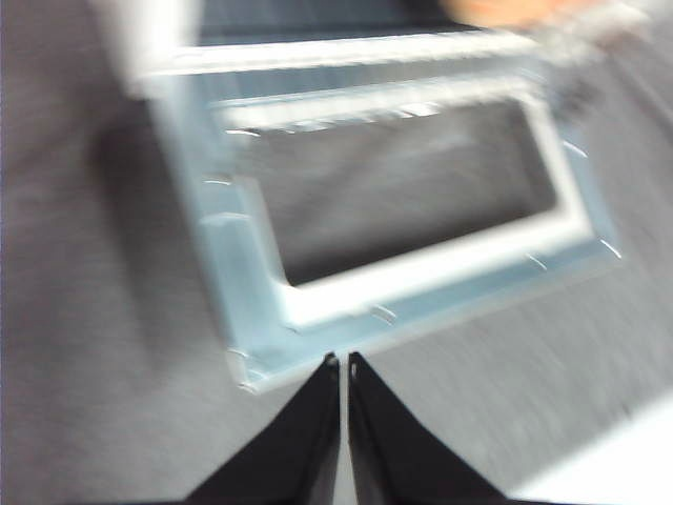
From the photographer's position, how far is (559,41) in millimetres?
354

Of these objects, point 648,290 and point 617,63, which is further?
point 617,63

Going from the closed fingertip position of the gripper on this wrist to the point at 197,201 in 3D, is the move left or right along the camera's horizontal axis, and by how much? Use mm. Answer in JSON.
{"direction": "left", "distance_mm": 77}

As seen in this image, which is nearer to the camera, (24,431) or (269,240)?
(24,431)

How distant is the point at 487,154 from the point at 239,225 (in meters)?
0.225

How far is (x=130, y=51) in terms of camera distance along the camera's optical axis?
28.6 cm

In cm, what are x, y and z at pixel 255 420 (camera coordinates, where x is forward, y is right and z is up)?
(27.0, -5.1, -9.4)

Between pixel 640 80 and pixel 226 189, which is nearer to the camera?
pixel 226 189

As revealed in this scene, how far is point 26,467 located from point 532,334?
32.8 centimetres

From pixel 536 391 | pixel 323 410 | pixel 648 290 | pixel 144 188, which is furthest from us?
pixel 648 290

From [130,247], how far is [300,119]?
132 mm

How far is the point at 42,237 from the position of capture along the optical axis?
0.247 m

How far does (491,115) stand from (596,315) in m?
0.186

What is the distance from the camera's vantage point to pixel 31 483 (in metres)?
0.224

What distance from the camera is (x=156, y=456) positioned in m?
0.248

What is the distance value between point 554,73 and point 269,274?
31.4 centimetres

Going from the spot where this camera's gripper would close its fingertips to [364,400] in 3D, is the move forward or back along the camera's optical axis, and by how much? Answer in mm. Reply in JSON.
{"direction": "back", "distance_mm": 30}

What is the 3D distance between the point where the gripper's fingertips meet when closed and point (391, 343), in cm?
19.9

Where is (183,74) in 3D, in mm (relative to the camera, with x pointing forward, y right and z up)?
(248, -83, 93)

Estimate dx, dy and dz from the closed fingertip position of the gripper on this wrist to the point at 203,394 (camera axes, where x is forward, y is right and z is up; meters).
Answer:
(0.140, -0.078, -0.048)

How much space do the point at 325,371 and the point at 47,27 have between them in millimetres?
277

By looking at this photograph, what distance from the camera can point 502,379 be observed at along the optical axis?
1.138ft

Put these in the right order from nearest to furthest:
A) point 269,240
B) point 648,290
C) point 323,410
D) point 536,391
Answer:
point 323,410 → point 269,240 → point 536,391 → point 648,290

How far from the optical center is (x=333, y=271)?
307 millimetres

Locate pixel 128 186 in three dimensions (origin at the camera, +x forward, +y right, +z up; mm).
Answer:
(269, -121, 37)

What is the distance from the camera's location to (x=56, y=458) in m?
0.230

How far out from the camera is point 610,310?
403mm
